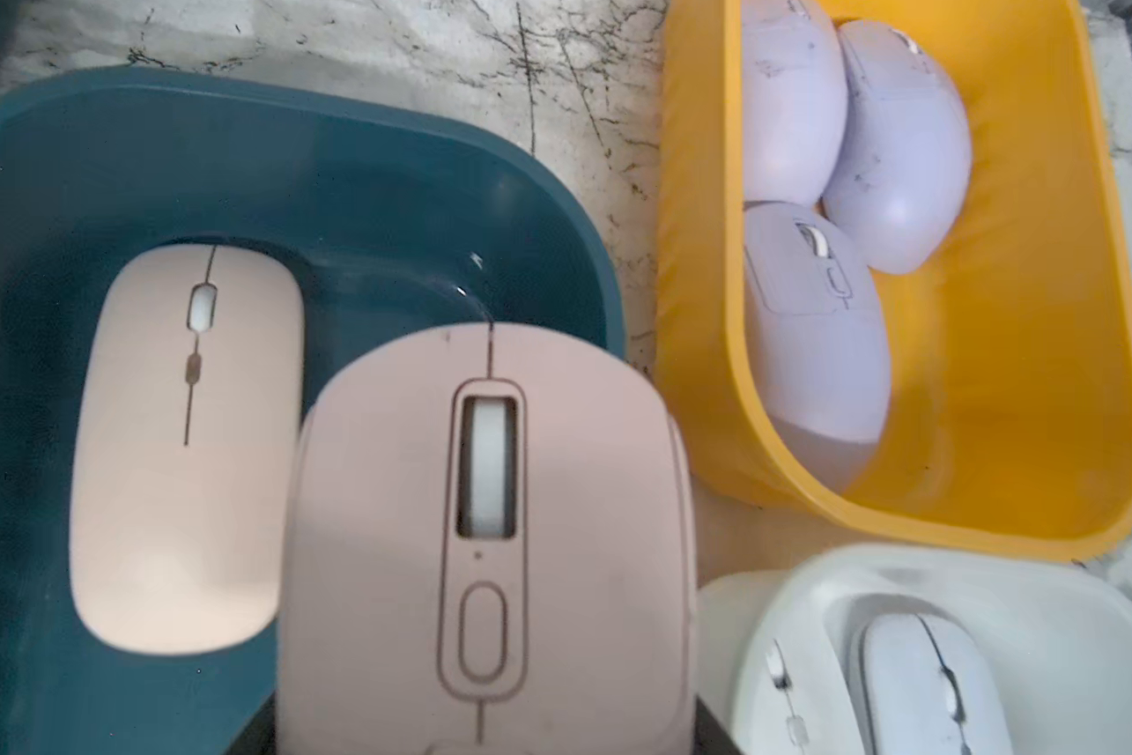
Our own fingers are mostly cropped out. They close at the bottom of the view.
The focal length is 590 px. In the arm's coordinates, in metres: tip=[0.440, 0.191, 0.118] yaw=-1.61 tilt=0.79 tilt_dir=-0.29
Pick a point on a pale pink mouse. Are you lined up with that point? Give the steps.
Pale pink mouse: at (484, 610)
Where the gripper would land, going straight down: (496, 731)
Offset right in the picture: about -0.009 m
Offset up in the picture: about 0.019 m
Picture right, in the arm's axes = (cos(yaw), sin(yaw)) = (cos(-1.61), sin(-1.61)) = (-0.039, -0.999)
Picture up, in the arm's axes = (-sin(yaw), cos(yaw)) = (0.999, -0.039)
Move = offset right * picture right + offset up * picture up = -0.009 * (-0.039, -0.999) + 0.019 * (0.999, -0.039) = (0.019, 0.008) m
Target = tip + move = (0.440, 0.191) + (0.019, 0.008) = (0.459, 0.199) m
Distance to move = sqrt(0.019^2 + 0.008^2) = 0.021 m
Lined up (within 0.02 m)? 0.021 >= 0.02, so no
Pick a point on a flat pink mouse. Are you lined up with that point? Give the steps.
Flat pink mouse: at (186, 462)
Where the gripper would land, going straight down: (496, 731)
Offset right in the picture: about -0.067 m
Offset up in the picture: about 0.049 m
Picture right, in the arm's axes = (cos(yaw), sin(yaw)) = (cos(-1.61), sin(-1.61)) = (-0.039, -0.999)
Picture up, in the arm's axes = (-sin(yaw), cos(yaw)) = (0.999, -0.039)
Move = offset right * picture right + offset up * picture up = -0.067 * (-0.039, -0.999) + 0.049 * (0.999, -0.039) = (0.052, 0.065) m
Target = tip + move = (0.440, 0.191) + (0.052, 0.065) = (0.492, 0.256) m
Distance to move = sqrt(0.052^2 + 0.065^2) = 0.083 m
Lined up (within 0.02 m)? 0.083 >= 0.02, so no
